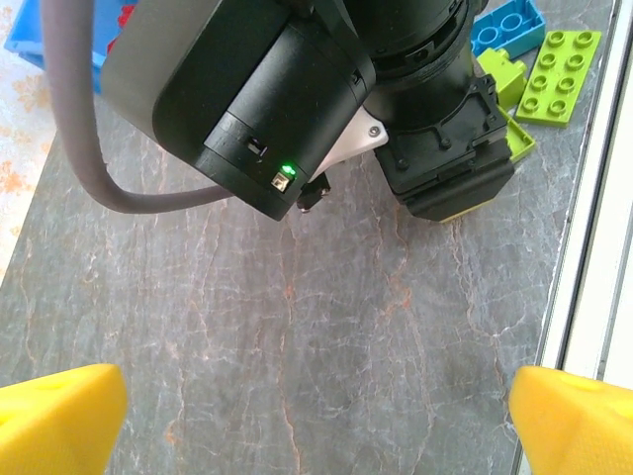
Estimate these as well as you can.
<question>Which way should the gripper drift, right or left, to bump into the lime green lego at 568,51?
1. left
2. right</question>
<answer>2</answer>
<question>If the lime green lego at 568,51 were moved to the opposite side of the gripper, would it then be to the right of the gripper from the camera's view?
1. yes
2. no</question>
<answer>2</answer>
